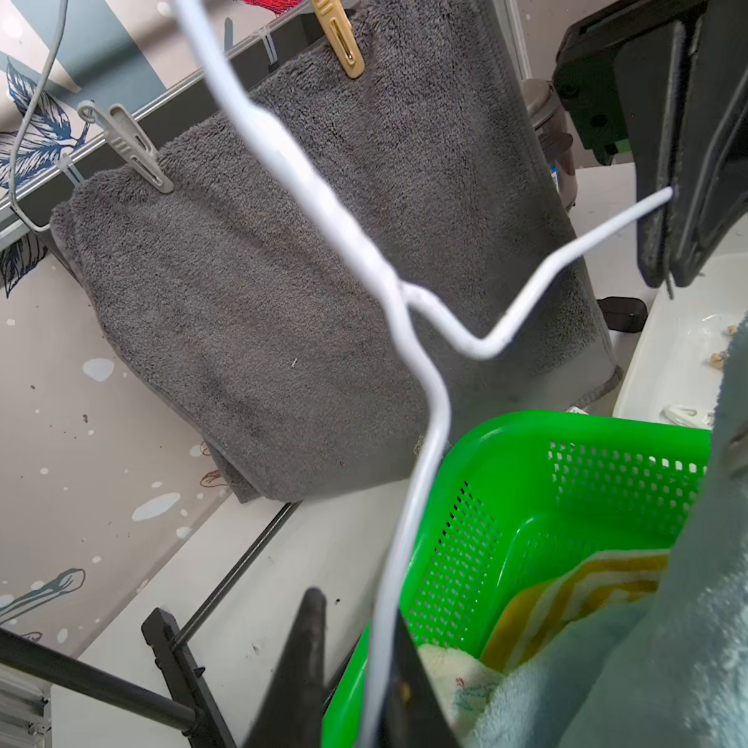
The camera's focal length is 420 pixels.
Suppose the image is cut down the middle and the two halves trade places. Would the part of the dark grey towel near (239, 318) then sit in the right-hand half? yes
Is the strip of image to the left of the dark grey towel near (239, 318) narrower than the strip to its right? yes
